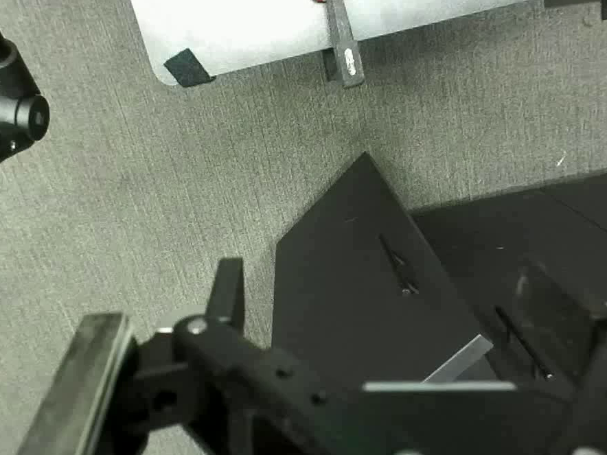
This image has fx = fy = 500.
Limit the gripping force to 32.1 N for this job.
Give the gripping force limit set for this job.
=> The gripping force limit is 32.1 N.
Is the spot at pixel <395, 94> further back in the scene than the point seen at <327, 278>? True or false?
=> true
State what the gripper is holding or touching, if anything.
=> The gripper does not appear to be holding anything.
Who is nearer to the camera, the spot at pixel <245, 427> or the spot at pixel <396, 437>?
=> spot at pixel <396, 437>
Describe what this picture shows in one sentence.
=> A view looking down on a grey carpeted floor shows black panels with dark handles at the lower right, the edge of a white surface with a dark patch on its corner at the top, and blurry dark gripper parts in the foreground.
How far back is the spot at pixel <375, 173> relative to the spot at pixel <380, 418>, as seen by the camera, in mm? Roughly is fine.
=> 944
